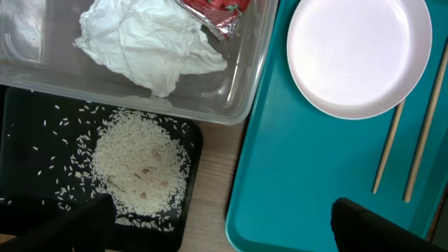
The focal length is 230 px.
* **the black tray @ 26,189 lateral side relative to the gripper:** Left
* **hand move to the red wrapper @ 218,12:** Left 0.007 meters, up 0.075 meters, forward 0.215 meters
* **the teal tray @ 311,152 depth along approach from fingertips:** 0.204 meters
* **the teal tray @ 311,152 left or right of hand:** Right
